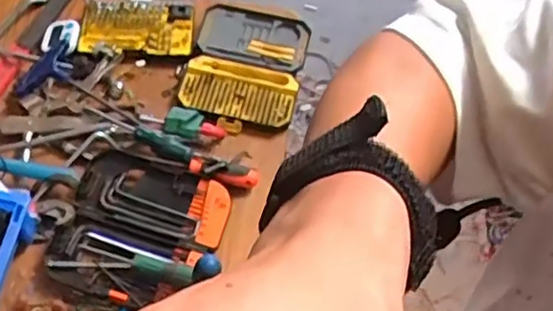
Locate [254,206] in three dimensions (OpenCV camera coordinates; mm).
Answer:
(-34, 75, 930)

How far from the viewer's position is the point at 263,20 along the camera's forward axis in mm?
1099

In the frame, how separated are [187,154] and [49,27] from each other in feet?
1.196

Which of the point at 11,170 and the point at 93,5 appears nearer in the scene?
the point at 11,170

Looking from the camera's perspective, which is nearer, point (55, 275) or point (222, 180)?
point (55, 275)

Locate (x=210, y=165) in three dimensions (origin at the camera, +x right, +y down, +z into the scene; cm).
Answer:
(-10.0, 1.4, 92.2)

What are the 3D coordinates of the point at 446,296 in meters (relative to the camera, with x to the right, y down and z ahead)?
(0.140, 0.116, 0.530)

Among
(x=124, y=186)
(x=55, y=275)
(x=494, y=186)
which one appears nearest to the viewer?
(x=494, y=186)

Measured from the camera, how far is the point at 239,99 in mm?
1008

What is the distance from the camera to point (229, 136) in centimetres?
98.2

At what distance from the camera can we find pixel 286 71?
1045 mm

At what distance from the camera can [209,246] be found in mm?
863

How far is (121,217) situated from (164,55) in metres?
0.304

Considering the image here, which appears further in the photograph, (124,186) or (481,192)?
(124,186)

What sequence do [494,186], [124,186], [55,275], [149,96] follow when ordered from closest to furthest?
[494,186], [55,275], [124,186], [149,96]

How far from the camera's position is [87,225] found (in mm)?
852

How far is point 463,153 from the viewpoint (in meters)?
0.320

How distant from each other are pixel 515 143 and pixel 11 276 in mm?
716

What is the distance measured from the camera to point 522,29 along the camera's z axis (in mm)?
318

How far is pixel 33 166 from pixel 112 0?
0.376 m

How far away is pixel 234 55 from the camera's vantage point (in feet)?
3.476

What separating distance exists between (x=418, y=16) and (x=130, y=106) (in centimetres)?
71.4

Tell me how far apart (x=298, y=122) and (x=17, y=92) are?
114.0 centimetres
